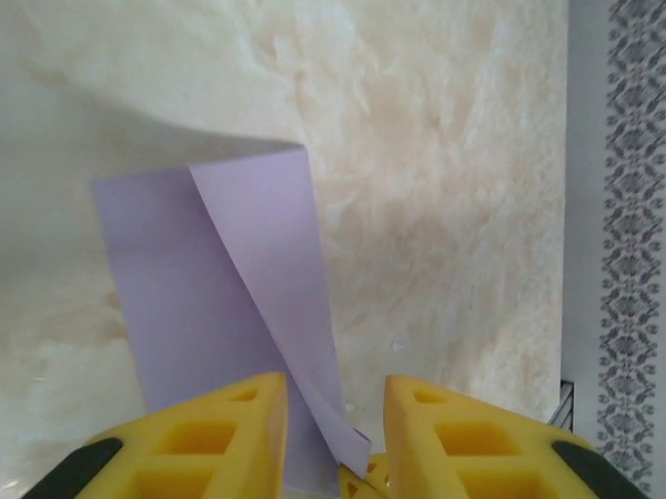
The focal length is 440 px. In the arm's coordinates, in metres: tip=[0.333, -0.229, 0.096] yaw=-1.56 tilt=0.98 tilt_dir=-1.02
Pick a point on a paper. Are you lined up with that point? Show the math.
Paper: at (214, 252)
Where the gripper would land, going straight down: (138, 334)
Gap right in the image ~ 0.029 m
Gap up in the image ~ 0.027 m
Image right, in the arm's axes = (cos(yaw), sin(yaw)) = (cos(-1.56), sin(-1.56)) = (0.011, -1.000)
Image up, in the arm's axes = (-sin(yaw), cos(yaw)) = (1.000, 0.011)
Move = gap right * image right + gap up * image up = 0.029 * (0.011, -1.000) + 0.027 * (1.000, 0.011) = (0.027, -0.029) m
Target = tip + move = (0.333, -0.229) + (0.027, -0.029) = (0.360, -0.258) m
Length of the move = sqrt(0.027**2 + (-0.029)**2) = 0.040 m
Lined up (within 0.02 m)? 0.040 >= 0.02, so no
